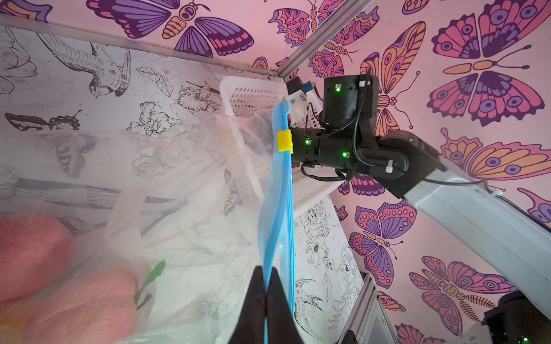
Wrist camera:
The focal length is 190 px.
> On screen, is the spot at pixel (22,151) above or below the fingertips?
above
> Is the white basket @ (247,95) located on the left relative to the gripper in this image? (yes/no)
yes
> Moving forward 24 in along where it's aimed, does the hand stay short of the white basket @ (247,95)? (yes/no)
no
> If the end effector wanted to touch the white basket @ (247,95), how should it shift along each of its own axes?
left by 1.5 in / up by 1.3 in / forward by 14.3 in
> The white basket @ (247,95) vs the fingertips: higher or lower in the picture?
higher
